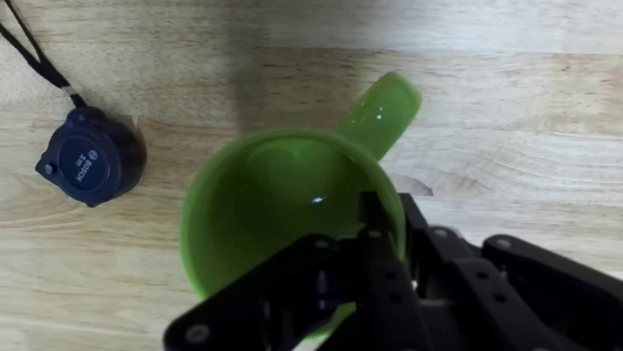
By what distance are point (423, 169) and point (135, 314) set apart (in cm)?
27.8

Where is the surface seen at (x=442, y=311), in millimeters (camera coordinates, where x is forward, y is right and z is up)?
(94, 32, -34)

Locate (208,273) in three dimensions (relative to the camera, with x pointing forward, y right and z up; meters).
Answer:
(0.152, -0.041, -0.039)

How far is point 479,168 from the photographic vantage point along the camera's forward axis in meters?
0.270

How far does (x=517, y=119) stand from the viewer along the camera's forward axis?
257 millimetres

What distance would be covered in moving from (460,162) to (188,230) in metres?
0.200

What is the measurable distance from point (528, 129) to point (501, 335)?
0.223 meters

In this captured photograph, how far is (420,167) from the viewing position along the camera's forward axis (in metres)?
0.274

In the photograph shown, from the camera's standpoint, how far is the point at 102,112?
280 millimetres

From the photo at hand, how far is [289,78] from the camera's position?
26.7 centimetres

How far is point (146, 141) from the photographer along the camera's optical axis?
0.292 metres

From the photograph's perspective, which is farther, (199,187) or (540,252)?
(199,187)

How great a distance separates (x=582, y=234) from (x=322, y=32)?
0.779ft

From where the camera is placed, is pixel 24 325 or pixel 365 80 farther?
pixel 24 325

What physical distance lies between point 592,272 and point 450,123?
0.171 metres

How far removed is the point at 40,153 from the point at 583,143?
405 mm

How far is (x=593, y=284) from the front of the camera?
0.099 meters

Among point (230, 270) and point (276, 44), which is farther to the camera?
point (276, 44)

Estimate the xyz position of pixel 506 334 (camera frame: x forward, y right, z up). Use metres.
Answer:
(0.075, 0.039, -0.032)

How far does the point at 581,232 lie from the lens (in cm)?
27.5

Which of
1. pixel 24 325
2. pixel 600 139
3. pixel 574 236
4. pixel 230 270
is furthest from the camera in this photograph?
pixel 24 325

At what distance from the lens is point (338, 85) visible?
264 millimetres

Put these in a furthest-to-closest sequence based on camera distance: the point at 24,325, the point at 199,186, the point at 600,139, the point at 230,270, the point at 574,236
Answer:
the point at 24,325 > the point at 574,236 > the point at 600,139 > the point at 230,270 > the point at 199,186
